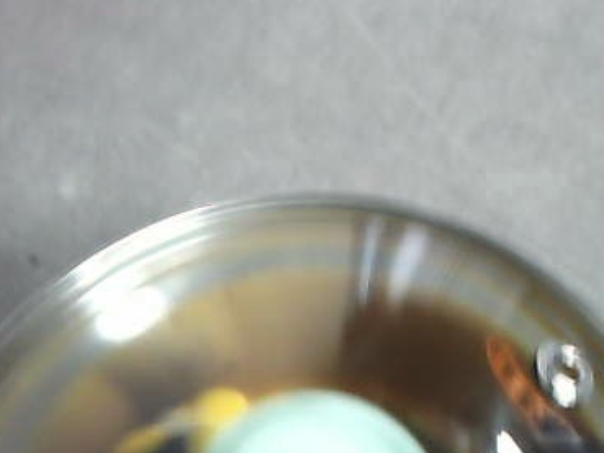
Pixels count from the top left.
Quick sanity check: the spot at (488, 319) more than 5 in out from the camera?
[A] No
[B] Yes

[B] Yes

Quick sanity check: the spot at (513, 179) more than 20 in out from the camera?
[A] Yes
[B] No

[B] No

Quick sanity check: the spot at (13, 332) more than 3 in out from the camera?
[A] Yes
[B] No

[A] Yes

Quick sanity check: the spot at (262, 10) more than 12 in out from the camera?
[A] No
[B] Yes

[B] Yes

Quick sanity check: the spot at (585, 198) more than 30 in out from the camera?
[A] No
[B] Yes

[A] No

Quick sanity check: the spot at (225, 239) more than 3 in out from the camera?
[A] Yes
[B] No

[A] Yes

